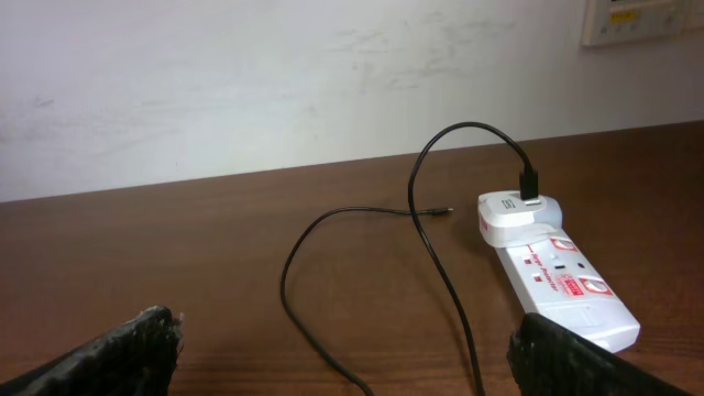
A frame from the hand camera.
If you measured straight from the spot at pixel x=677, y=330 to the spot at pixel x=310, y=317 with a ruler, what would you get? Around 288 millimetres.
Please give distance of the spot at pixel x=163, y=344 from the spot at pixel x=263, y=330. Around 251 millimetres.
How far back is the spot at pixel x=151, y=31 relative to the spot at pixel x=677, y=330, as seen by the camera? Around 280 millimetres.
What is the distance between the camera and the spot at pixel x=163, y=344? Around 89 millimetres.
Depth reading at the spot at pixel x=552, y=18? Around 514 millimetres.
